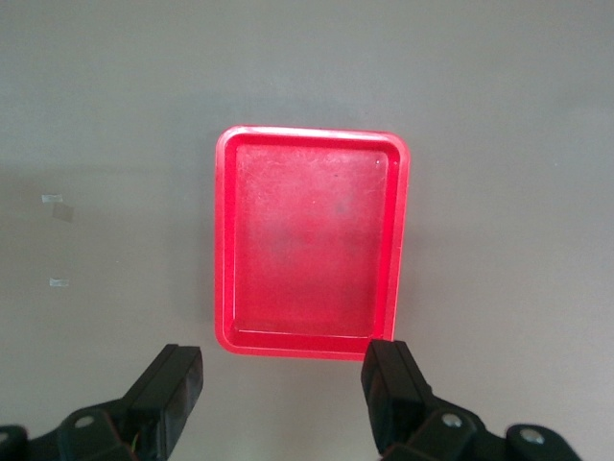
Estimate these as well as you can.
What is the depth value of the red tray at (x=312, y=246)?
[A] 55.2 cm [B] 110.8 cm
A
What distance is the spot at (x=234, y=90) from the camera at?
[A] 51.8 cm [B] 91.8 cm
A
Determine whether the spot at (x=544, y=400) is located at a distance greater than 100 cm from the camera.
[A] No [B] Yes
A
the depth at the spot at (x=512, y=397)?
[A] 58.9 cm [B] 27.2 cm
A
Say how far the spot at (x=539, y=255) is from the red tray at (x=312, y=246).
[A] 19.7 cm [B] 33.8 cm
B
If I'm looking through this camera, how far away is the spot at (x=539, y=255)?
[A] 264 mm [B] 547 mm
B
